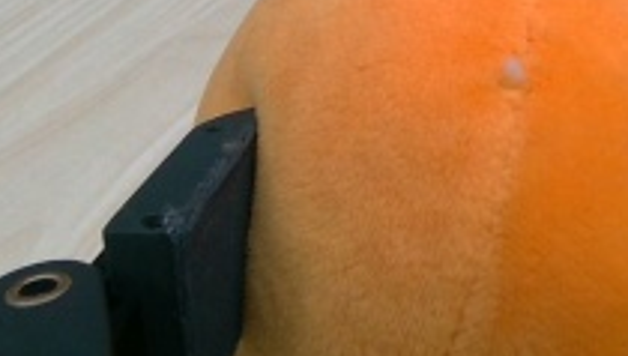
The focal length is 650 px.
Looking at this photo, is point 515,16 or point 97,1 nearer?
point 515,16

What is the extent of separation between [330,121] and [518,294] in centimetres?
3.0

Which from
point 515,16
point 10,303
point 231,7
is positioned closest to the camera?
point 10,303

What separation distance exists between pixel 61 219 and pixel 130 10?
91 millimetres

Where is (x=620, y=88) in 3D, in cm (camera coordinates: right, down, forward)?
(3.7, -1.1, 7.3)

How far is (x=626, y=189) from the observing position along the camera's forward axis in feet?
0.232

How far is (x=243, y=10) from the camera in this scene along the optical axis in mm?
241

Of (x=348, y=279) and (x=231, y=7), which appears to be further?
(x=231, y=7)

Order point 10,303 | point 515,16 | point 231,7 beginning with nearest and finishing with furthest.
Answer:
point 10,303 → point 515,16 → point 231,7

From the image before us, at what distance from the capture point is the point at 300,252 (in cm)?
7.9

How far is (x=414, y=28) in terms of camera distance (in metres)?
0.093

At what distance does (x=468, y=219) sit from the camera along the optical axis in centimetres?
7.0

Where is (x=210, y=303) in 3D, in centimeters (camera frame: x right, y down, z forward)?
(-1.1, 1.4, 7.7)

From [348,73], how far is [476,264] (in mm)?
33

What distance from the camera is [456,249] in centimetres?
7.0

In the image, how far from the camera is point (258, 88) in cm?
9.2

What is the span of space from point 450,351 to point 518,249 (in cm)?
1.3

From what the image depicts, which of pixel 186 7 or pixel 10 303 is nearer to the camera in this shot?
pixel 10 303

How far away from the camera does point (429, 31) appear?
91 mm

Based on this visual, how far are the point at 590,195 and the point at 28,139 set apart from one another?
186mm

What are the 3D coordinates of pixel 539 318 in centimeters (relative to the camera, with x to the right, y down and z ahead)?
(2.4, 1.5, 6.8)

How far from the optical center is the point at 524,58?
0.073m

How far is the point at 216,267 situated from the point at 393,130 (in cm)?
2.6
